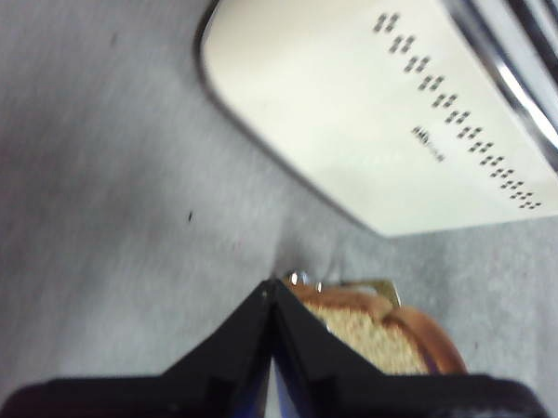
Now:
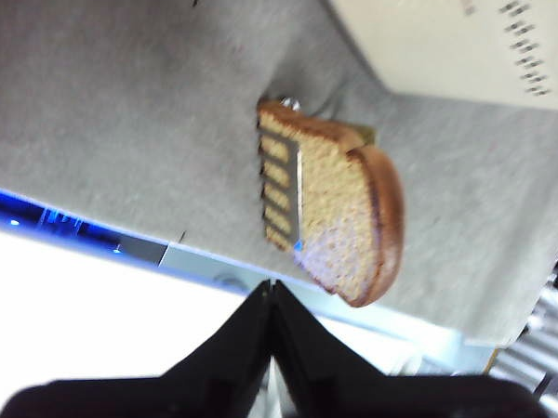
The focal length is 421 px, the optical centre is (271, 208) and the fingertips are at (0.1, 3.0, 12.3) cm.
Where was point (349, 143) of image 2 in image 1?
[379, 309]
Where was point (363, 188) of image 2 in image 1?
[412, 354]
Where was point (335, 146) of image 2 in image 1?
[366, 315]
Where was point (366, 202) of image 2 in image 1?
[422, 368]
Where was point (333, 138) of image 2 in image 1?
[361, 308]
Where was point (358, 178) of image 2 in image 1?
[404, 346]
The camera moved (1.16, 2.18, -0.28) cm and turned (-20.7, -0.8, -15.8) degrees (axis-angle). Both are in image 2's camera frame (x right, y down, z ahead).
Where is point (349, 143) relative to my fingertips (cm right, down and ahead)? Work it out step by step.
Same point in image 1: (379, 309)
Lens distortion: small
Corrected for the turn = (379, 309) rotated by (20.7, 0.8, 15.8) degrees = (372, 182)
Disparity in y = 182 − 143 = 39 px
Pixels from centre = 182 − 208 = -26 px
Depth = (focal length × move down − pixels from centre × move ahead) ÷ disparity = (421 × 2.18 − (-26) × (-0.28)) ÷ 39 = (917.78 − 7.28) ÷ 39 = 910.5 ÷ 39 = 23.3 cm
Right of the camera = (x − centre x) × depth ÷ focal length = (349 − 271) × 23.3 ÷ 421 = 4.3 cm
Down from the camera = (y − centre y) × depth ÷ focal length = (143 − 208) × 23.3 ÷ 421 = -3.6 cm
Offset = (right, down, depth) − fingertips = (4.3, -3.6, 23.3) − (0.1, 3.0, 12.3) = (4.2, -6.6, 11.0) cm
Between the fingers? no
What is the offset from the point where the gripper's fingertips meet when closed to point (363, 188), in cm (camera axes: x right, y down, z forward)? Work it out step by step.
Same point in image 1: (412, 354)
Lens distortion: small
Corrected for the turn = (412, 354) rotated by (20.7, 0.8, 15.8) degrees = (386, 229)
Disparity in y = 229 − 188 = 41 px
Pixels from centre = 229 − 208 = 21 px
Depth = (focal length × move down − pixels from centre × move ahead) ÷ disparity = (421 × 2.18 − 21 × (-0.28)) ÷ 41 = (917.78 − (-5.88)) ÷ 41 = 923.66 ÷ 41 = 22.5 cm
Right of the camera = (x − centre x) × depth ÷ focal length = (363 − 271) × 22.5 ÷ 421 = 4.9 cm
Down from the camera = (y − centre y) × depth ÷ focal length = (188 − 208) × 22.5 ÷ 421 = -1.1 cm
Offset = (right, down, depth) − fingertips = (4.9, -1.1, 22.5) − (0.1, 3.0, 12.3) = (4.8, -4.1, 10.2) cm
Between the fingers? no
